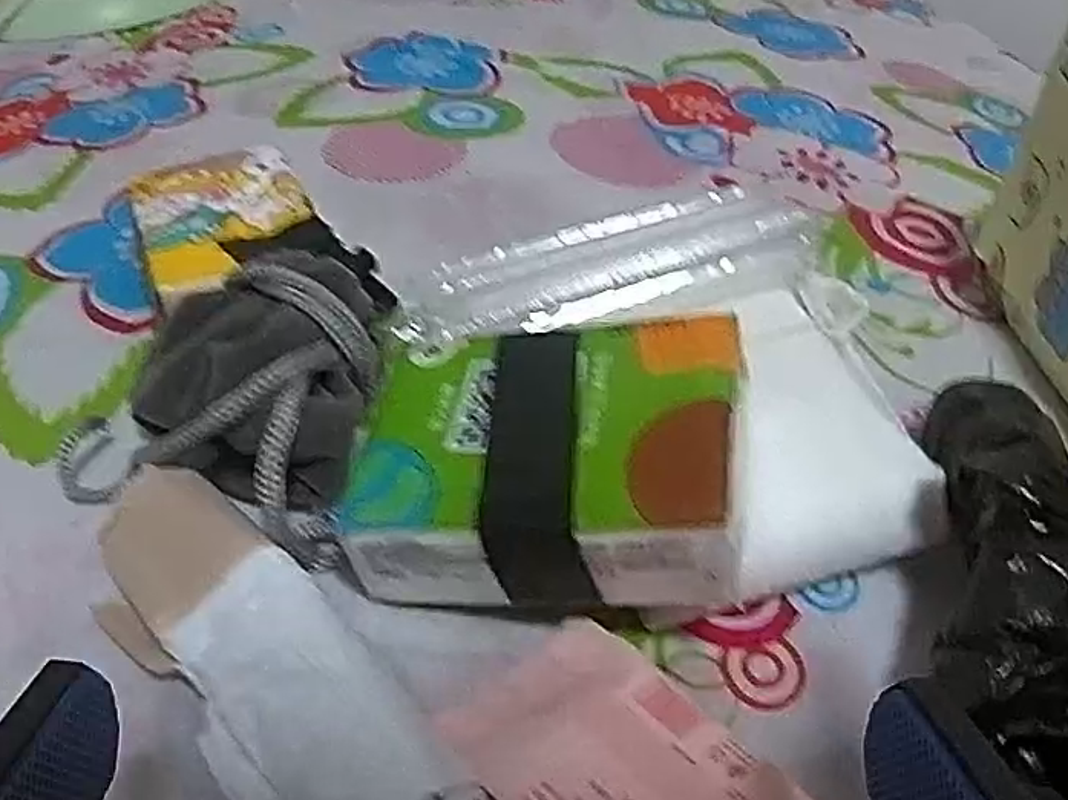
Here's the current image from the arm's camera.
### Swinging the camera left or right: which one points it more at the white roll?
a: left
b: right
a

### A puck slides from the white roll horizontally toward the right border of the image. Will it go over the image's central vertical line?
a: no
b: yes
b

